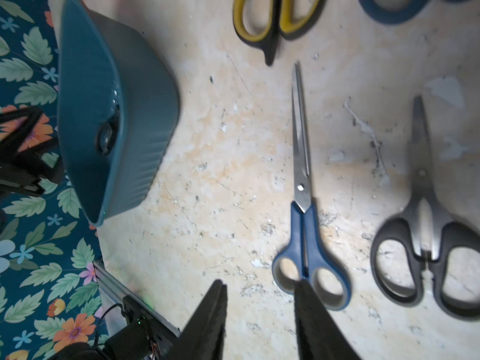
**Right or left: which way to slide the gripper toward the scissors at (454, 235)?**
right

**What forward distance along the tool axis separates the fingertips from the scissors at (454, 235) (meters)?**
0.022

